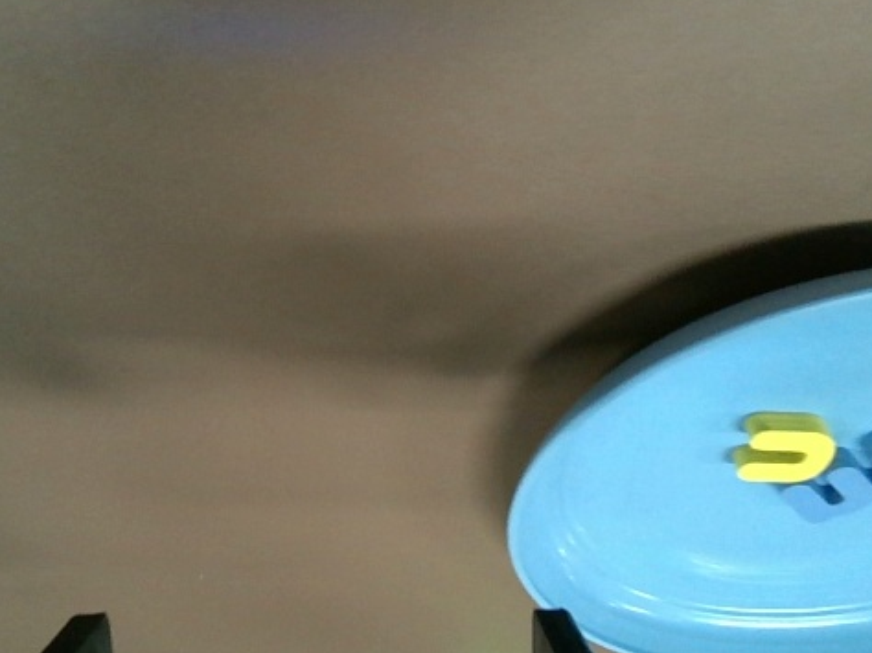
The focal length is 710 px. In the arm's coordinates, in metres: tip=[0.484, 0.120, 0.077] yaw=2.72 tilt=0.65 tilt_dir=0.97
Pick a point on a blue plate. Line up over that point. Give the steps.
Blue plate: pixel (688, 565)
Going straight down, the gripper lands at: (369, 377)
Gap right in the picture: about 0.118 m
Gap up in the picture: about -0.078 m
Picture right, in the arm's axes = (cos(yaw), sin(yaw)) = (cos(2.72), sin(2.72)) = (-0.912, 0.409)
Picture up, in the arm's axes = (-sin(yaw), cos(yaw)) = (-0.409, -0.912)
Move = gap right * picture right + gap up * picture up = 0.118 * (-0.912, 0.409) + (-0.078) * (-0.409, -0.912) = (-0.076, 0.119) m
New position = tip + move = (0.484, 0.120) + (-0.076, 0.119) = (0.408, 0.239) m
Length of the move = sqrt((-0.076)^2 + 0.119^2) = 0.141 m
Lined up before moving (within 0.02 m)? 0.141 >= 0.02, so no
